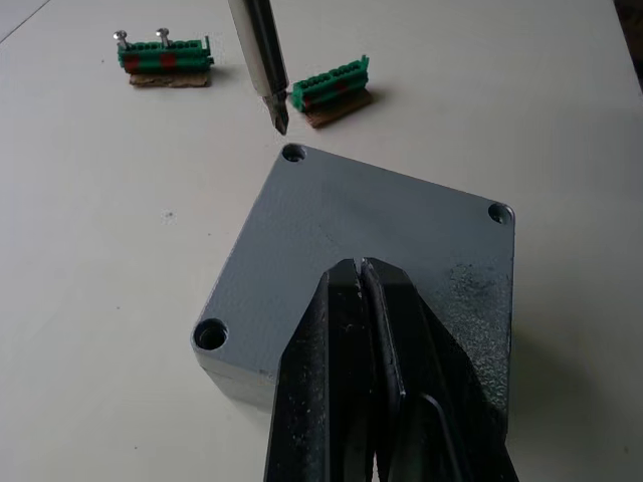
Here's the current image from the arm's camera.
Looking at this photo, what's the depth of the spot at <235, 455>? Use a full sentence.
The spot at <235, 455> sits 129 mm from the camera.
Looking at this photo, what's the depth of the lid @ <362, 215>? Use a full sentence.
The lid @ <362, 215> sits 117 mm from the camera.
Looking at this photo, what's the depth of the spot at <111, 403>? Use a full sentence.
The spot at <111, 403> sits 133 mm from the camera.
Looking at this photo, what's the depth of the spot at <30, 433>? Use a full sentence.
The spot at <30, 433> sits 126 mm from the camera.
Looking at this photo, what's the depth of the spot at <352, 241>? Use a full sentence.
The spot at <352, 241> sits 111 mm from the camera.
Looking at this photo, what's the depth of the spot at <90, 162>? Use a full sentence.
The spot at <90, 162> sits 185 mm from the camera.
